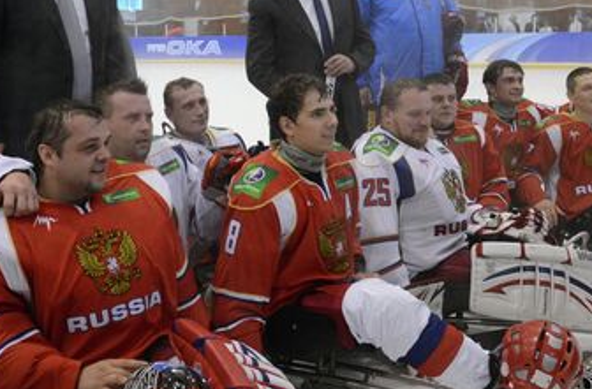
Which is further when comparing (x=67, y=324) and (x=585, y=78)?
(x=585, y=78)

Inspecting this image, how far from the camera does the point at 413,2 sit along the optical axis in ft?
13.5

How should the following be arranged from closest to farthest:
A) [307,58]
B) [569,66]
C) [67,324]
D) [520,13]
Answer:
1. [67,324]
2. [307,58]
3. [569,66]
4. [520,13]

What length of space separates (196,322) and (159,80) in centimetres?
1359

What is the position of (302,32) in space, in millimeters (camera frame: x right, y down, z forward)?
(25, -689, 3623)

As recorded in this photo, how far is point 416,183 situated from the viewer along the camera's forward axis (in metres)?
3.07

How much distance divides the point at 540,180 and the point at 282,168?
6.01 ft

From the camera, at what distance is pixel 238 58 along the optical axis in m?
19.2

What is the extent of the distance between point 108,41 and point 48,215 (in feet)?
3.69

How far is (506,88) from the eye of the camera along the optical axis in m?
4.15

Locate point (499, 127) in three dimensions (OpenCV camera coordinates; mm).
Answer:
(979, -323, 4144)

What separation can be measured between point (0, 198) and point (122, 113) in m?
0.77

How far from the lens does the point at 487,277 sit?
9.58ft

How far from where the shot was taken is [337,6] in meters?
3.73

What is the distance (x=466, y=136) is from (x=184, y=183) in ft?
4.56

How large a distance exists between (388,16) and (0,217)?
2.58 meters

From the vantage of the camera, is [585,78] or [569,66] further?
[569,66]

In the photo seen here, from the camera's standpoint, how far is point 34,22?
2747 millimetres

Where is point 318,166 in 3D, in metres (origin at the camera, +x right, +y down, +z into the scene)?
(0.07, -0.09, 2.60)

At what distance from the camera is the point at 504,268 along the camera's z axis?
291 cm

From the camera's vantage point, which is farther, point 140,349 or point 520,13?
point 520,13

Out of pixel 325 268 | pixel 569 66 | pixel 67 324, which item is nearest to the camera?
pixel 67 324

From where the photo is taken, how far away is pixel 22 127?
279 cm
